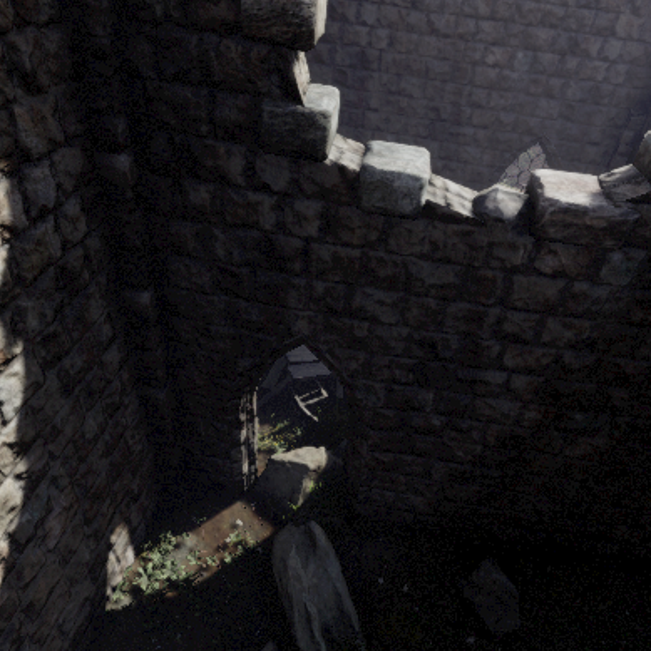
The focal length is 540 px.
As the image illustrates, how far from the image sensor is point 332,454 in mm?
9721

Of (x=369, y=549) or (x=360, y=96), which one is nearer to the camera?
(x=369, y=549)

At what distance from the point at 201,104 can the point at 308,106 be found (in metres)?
1.06

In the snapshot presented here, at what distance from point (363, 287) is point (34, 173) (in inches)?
134

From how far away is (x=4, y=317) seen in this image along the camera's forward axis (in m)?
4.53

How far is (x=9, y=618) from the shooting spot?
5208mm

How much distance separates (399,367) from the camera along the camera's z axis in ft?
22.5

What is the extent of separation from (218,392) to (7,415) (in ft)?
10.6

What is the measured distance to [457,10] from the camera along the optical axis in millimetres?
12364

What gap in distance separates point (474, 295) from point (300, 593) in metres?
4.71

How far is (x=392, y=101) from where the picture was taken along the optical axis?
13.8 m

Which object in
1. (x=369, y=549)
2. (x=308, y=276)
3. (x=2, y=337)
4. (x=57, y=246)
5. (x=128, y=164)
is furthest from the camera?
(x=369, y=549)

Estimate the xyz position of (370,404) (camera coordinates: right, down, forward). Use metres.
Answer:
(0.64, 1.09, 7.33)

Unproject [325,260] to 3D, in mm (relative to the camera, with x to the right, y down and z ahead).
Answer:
(14, -731, 6106)

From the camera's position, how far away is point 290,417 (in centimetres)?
1083

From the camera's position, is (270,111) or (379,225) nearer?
(270,111)

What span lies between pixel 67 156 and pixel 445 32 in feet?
34.8

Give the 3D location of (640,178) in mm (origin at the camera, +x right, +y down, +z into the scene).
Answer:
(3196, -1484, 5338)

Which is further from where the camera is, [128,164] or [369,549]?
[369,549]

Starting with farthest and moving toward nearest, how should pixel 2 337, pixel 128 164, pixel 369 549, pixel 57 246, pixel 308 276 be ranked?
1. pixel 369 549
2. pixel 308 276
3. pixel 128 164
4. pixel 57 246
5. pixel 2 337

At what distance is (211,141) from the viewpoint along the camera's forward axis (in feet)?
18.1

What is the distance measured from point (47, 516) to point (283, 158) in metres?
4.42

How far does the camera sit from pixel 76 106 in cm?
509
